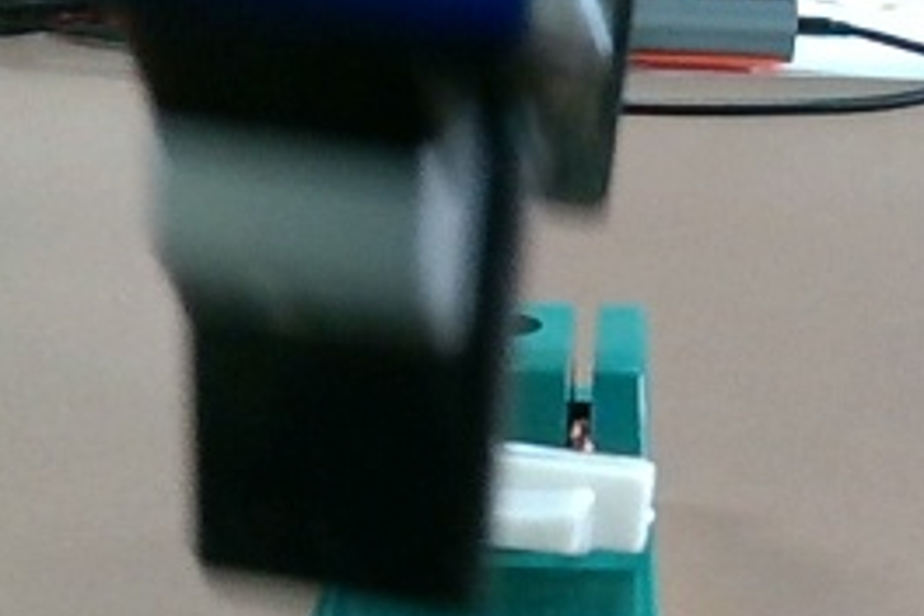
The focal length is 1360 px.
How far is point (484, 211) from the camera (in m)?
0.104
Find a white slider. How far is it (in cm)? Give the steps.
Pixel: (568, 502)
Edges: (567, 556), (579, 451)
Size in the image = √((579 - 567)² + (556 - 451)²) = 106 px
True size ≈ 1.3 cm
Depth = focal length · true size / size in the image = 1360 · 1.3 / 106 = 16.7 cm
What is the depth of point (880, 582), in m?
0.234
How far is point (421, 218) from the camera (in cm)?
10.0
